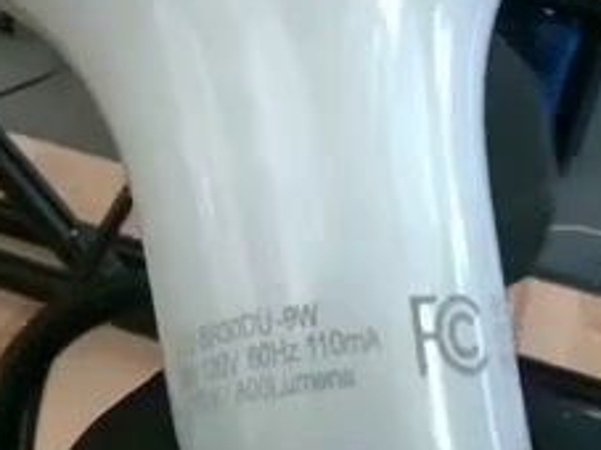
Q1. Q: distance between the surface at [303, 152] and the surface at [305, 191] in centimeters?
A1. The distance is about 0.4 cm.

Q2. Between the surface at [146, 366] and the surface at [305, 191], which is further from where the shot was taken?
A2. That would be the surface at [146, 366].

Q3. How far is the surface at [266, 414] located from the surface at [165, 408] in centimeters?
A3. The distance is about 1.5 cm.

Q4. What is the distance between the camera and the surface at [266, 414] in centimeters?
A4. That's 7.4 cm.

Q5. From the surface at [146, 366], how far is the surface at [213, 86] in centimeters?
A5. Looks like 51.3 cm.

